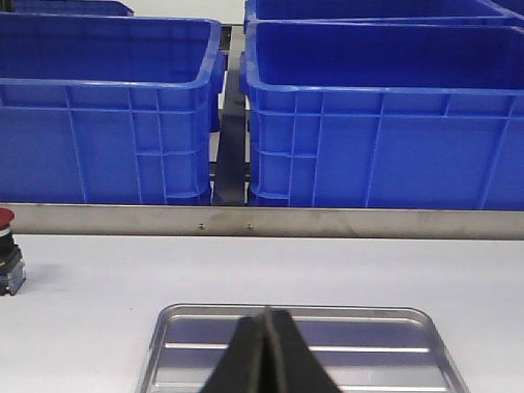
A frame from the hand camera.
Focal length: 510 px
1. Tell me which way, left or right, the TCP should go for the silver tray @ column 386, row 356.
right
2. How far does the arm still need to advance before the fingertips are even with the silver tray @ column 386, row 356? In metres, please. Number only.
0.239
